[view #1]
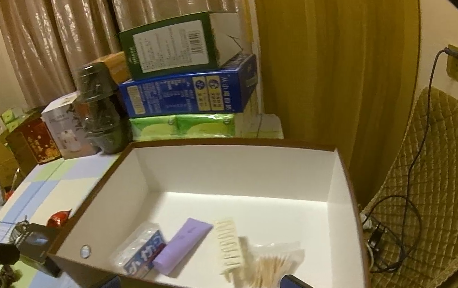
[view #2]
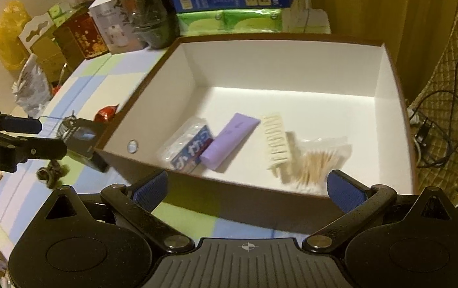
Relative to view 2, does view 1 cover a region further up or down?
up
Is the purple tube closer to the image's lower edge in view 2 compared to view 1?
no
